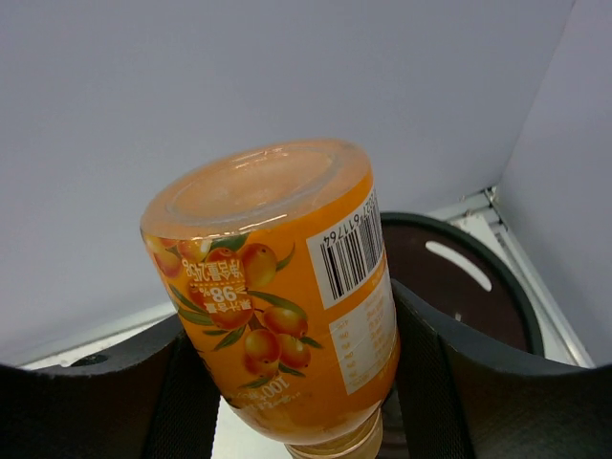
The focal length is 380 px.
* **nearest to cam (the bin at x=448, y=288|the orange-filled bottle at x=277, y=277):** The orange-filled bottle
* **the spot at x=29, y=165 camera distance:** 0.337 m
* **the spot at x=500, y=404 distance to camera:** 0.059 m
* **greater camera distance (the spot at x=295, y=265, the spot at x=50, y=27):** The spot at x=50, y=27
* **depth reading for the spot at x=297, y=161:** 0.100 m
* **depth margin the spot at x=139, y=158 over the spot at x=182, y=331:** 0.270 m
